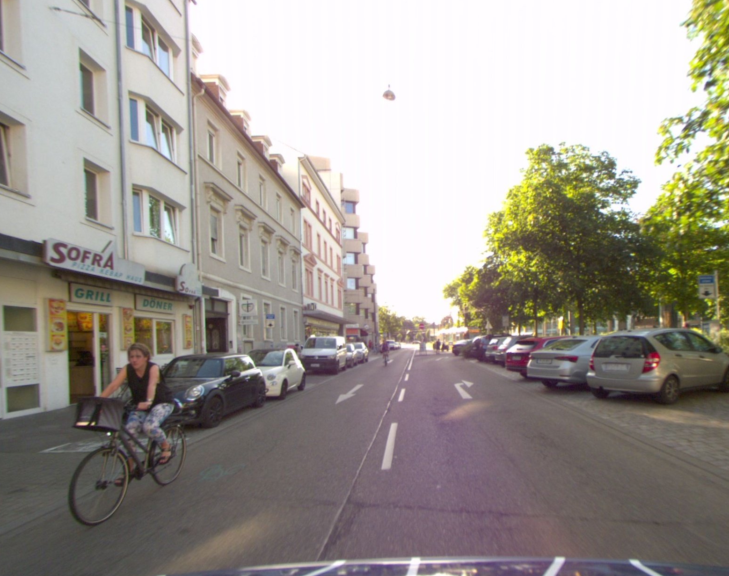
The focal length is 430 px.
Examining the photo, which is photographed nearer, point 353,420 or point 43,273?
point 353,420

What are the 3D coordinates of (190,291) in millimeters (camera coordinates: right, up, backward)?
(-5490, -218, -14760)

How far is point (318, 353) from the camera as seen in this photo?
21.1 meters

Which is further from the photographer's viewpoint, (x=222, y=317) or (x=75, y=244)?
(x=222, y=317)

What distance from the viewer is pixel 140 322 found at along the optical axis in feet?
51.9

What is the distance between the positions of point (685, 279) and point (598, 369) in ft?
53.8

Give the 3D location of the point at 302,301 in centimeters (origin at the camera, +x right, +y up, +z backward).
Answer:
(-429, -110, -3233)

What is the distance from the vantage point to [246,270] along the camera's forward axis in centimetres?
2242

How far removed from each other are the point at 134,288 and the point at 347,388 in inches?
295

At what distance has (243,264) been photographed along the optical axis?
2283cm

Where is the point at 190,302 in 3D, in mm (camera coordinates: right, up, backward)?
(-6237, -642, -16701)

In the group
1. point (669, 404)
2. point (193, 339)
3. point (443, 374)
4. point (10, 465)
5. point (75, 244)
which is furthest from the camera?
point (443, 374)

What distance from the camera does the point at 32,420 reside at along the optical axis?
1008cm

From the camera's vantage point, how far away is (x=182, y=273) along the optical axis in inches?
568

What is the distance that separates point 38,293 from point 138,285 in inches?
80.6

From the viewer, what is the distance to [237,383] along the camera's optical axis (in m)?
9.83

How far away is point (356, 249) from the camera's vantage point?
222 ft

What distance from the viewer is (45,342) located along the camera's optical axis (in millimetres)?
10528

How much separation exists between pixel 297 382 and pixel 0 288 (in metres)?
7.31

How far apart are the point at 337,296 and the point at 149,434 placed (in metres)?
41.0

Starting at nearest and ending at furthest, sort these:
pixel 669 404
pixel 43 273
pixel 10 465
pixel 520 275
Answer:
pixel 10 465 < pixel 669 404 < pixel 43 273 < pixel 520 275

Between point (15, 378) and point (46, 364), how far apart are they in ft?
2.54

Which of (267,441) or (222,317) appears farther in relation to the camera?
(222,317)
